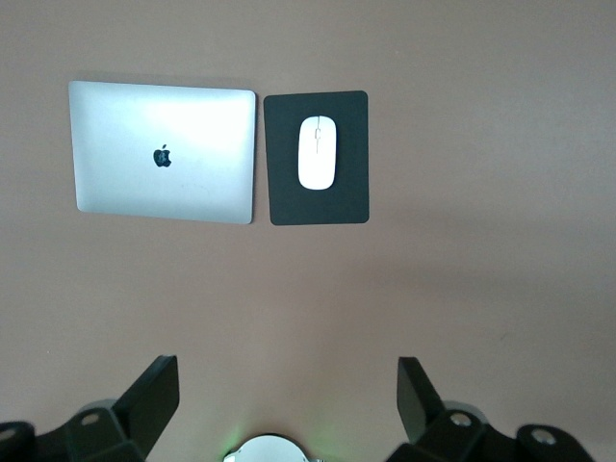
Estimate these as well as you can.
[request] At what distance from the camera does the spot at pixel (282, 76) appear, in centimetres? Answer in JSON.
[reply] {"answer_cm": 58.0}
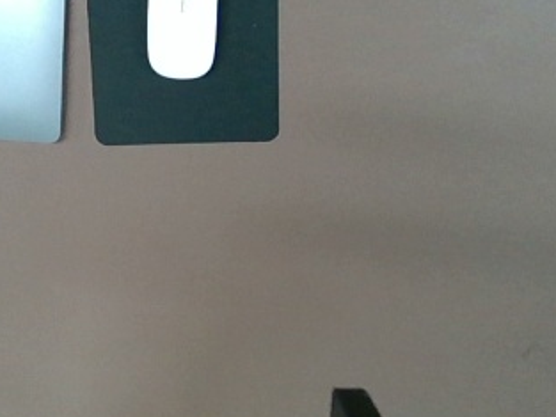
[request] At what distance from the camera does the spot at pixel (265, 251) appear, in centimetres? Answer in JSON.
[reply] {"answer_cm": 65.0}
